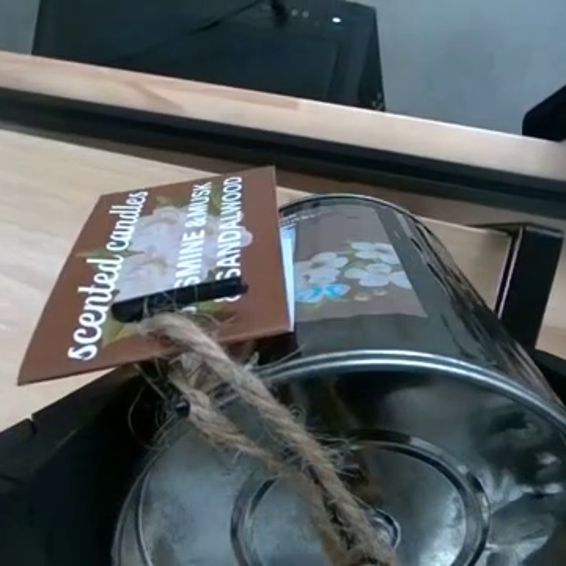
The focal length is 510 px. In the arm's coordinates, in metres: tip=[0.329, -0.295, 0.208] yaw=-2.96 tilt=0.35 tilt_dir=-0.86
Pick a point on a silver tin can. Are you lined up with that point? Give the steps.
Silver tin can: at (422, 395)
Spot straight below the gripper: (354, 370)
Error right in the image ≈ 0.012 m
Error up in the image ≈ 0.006 m (measured parallel to the ground, though from here the point appears below the landing spot)
Image right, in the arm's axes = (cos(yaw), sin(yaw)) = (cos(-2.96), sin(-2.96)) = (-0.984, -0.181)
Image up, in the arm's axes = (-sin(yaw), cos(yaw)) = (0.181, -0.984)
Move = error right × image right + error up × image up = 0.012 × (-0.984, -0.181) + 0.006 × (0.181, -0.984) = (-0.011, -0.008) m
Goal = tip + move = (0.329, -0.295) + (-0.011, -0.008) = (0.318, -0.303) m
Distance to move = √((-0.011)² + (-0.008)²) = 0.014 m
Lined up (within 0.02 m)? 0.014 < 0.02, so yes
